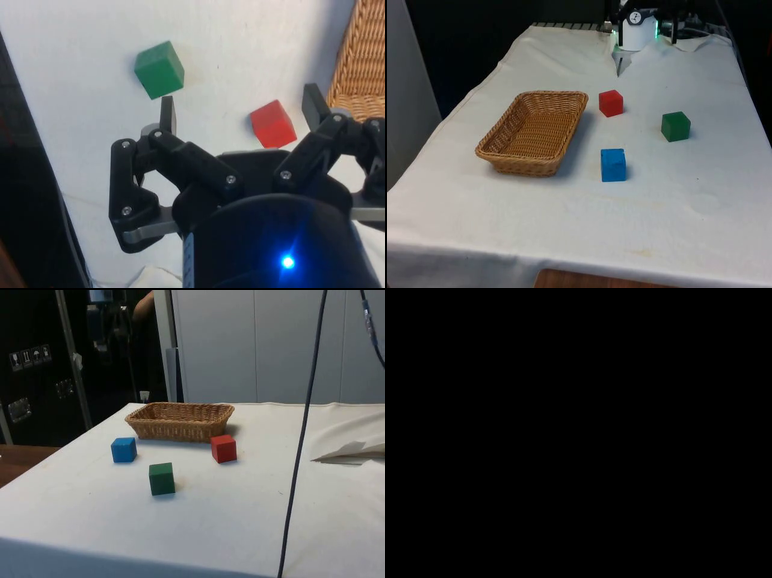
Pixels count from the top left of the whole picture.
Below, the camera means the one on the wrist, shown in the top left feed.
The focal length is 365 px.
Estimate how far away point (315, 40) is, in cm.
49.9
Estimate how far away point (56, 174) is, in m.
0.68
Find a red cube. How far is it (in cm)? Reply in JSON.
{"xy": [273, 124], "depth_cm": 52.9}
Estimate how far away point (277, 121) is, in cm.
52.7
